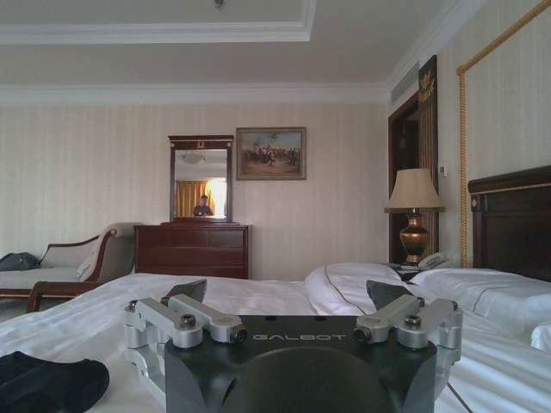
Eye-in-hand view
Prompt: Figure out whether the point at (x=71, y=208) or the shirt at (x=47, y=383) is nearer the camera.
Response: the shirt at (x=47, y=383)

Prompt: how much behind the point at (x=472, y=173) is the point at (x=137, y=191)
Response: approximately 6 ft

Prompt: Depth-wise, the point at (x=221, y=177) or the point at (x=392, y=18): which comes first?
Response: the point at (x=392, y=18)

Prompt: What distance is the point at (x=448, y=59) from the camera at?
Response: approximately 8 ft

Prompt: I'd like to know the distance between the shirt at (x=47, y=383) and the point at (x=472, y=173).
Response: approximately 8 ft

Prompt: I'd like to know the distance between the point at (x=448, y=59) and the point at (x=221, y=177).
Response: approximately 8 ft

